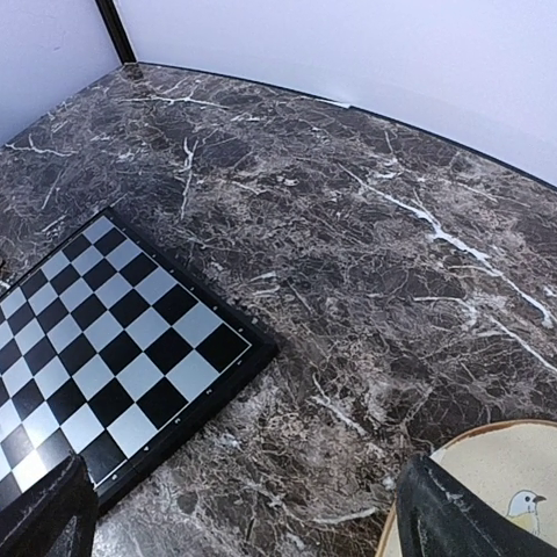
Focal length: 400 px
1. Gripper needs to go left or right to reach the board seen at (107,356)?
Left, judging by the image.
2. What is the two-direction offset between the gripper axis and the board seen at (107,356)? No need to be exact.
Move the gripper 0.12 metres left and 0.11 metres down.
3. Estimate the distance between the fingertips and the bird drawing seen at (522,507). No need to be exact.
Approximately 0.22 metres.
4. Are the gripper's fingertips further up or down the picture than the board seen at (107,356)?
The gripper's fingertips are further down in the picture.
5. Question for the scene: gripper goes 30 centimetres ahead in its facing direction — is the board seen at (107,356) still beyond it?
no
